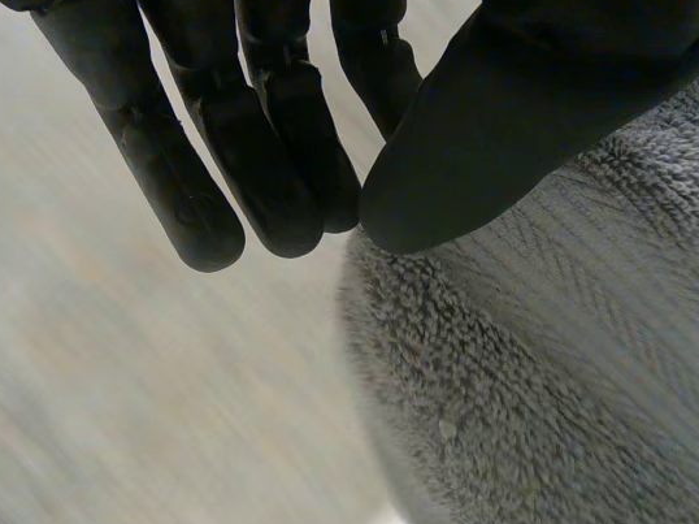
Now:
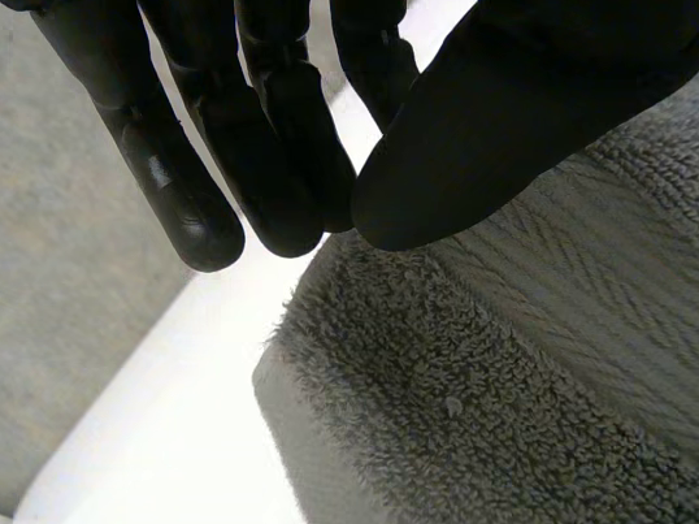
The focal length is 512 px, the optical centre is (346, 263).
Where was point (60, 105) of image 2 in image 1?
[307, 334]
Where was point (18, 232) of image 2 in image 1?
[259, 434]
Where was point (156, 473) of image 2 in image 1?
out of view
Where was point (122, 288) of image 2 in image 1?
[330, 491]
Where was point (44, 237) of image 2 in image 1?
[277, 440]
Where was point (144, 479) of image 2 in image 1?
out of view
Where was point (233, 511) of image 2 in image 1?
out of view
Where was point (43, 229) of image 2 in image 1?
[277, 433]
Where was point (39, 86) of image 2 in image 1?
[295, 318]
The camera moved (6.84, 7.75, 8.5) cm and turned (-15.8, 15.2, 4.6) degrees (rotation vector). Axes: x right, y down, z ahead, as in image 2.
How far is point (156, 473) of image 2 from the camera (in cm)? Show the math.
Same point in image 1: out of view, so can't triangulate
Depth ≈ 39.4 cm
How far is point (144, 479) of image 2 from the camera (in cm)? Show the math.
Same point in image 1: out of view, so can't triangulate
Depth ≈ 39.9 cm
